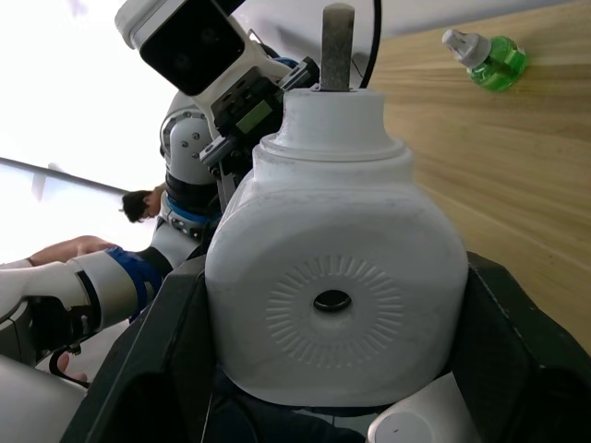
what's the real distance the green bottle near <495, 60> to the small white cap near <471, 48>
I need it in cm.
I get 3 cm.
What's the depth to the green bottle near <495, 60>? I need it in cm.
That's 32 cm.
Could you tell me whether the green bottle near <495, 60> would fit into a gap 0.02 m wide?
no
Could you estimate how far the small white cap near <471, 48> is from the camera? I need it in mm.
It's 317 mm away.
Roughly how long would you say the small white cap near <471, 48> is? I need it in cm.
Best guess, 4 cm.
